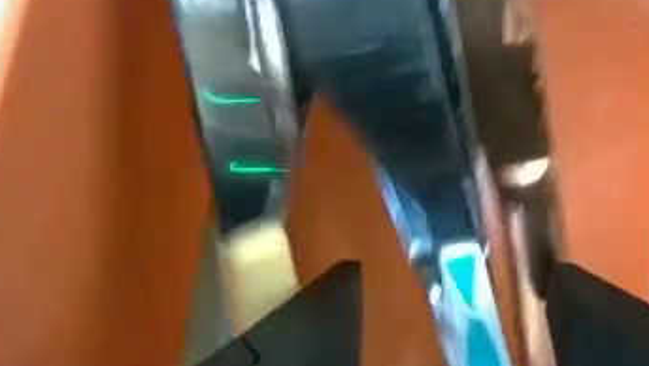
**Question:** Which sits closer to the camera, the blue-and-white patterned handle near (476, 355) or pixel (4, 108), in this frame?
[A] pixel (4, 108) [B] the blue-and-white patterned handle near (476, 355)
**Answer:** [A] pixel (4, 108)

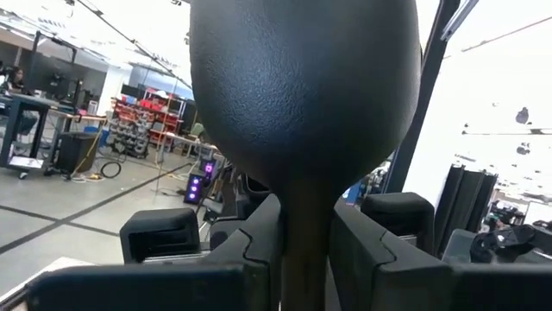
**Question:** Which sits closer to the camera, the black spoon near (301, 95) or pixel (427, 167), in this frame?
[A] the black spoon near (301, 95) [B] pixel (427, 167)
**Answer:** [A] the black spoon near (301, 95)

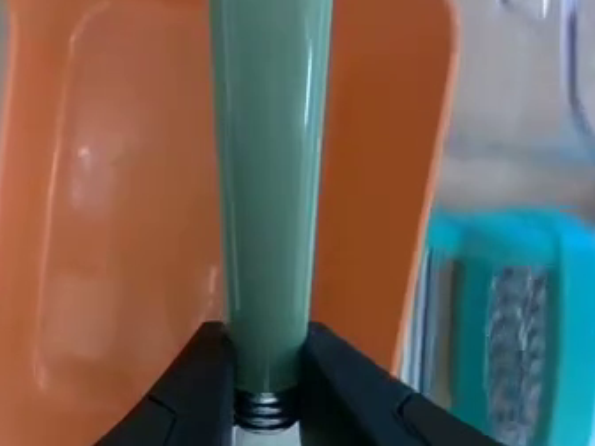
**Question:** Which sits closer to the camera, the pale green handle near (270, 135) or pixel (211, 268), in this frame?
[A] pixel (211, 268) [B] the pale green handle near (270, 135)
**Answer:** [B] the pale green handle near (270, 135)

